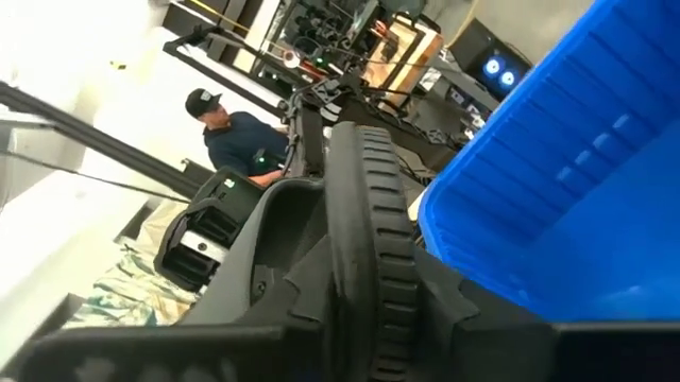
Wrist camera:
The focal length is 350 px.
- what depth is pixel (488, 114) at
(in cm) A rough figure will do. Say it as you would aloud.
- one hundred ninety-one centimetres
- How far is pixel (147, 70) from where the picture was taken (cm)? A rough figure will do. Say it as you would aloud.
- three hundred seventy-three centimetres
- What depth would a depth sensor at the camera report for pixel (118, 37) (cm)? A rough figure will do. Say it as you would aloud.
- three hundred fifty-one centimetres
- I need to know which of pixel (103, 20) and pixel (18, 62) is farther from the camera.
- pixel (103, 20)
